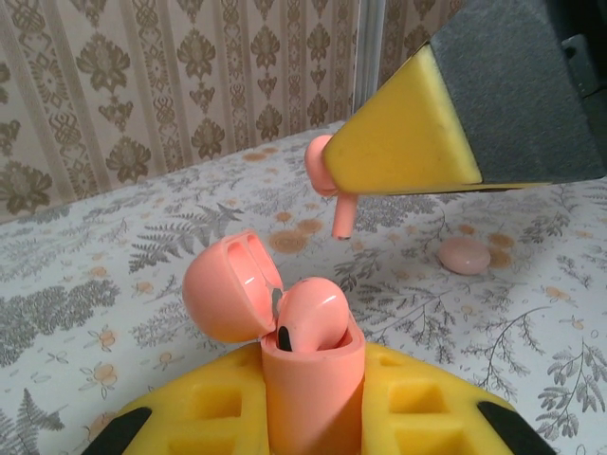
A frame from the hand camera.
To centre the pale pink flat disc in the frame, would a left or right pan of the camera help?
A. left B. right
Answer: B
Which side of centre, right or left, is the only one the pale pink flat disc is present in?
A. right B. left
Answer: A
